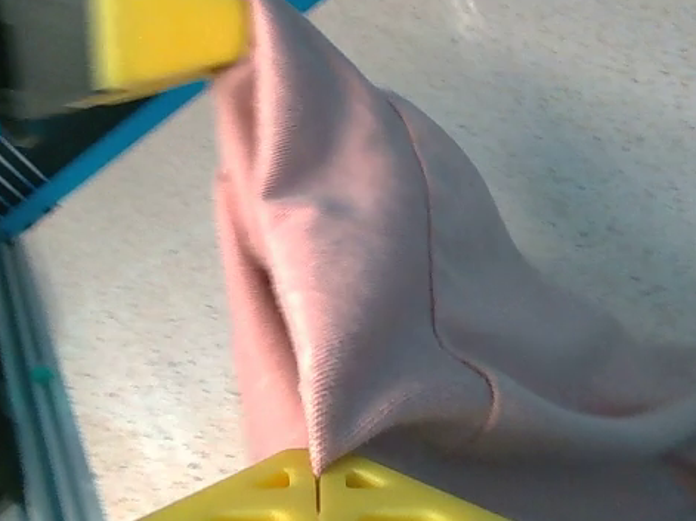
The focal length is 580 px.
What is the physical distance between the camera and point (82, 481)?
393 mm

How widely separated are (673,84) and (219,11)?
379 millimetres

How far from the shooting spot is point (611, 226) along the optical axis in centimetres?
36.3

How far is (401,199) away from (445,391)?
0.137 feet

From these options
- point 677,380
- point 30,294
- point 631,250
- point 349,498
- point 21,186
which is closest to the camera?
point 349,498

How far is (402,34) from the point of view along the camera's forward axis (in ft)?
1.889

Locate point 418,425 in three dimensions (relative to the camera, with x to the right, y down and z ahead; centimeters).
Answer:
(1.3, 3.1, 10.9)

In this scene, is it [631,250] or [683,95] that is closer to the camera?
[631,250]

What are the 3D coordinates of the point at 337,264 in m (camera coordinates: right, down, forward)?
(-0.002, 0.001, 0.110)

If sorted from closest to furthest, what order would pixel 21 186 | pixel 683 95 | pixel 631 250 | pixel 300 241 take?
1. pixel 300 241
2. pixel 631 250
3. pixel 683 95
4. pixel 21 186

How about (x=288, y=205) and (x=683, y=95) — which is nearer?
(x=288, y=205)

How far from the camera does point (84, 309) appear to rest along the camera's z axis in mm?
507

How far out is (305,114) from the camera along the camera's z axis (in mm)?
131

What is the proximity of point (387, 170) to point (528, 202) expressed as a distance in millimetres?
289

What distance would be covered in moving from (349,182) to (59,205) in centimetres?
63.8

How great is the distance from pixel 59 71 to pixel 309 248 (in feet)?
0.283

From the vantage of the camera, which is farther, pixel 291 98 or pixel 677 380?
pixel 677 380

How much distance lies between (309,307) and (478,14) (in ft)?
1.708

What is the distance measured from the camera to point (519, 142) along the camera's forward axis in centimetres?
43.3

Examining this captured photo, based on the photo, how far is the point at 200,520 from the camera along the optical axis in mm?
68

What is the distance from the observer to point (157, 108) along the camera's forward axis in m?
0.711

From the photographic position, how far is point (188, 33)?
138mm

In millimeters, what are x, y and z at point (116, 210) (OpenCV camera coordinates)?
(-241, -52, 585)
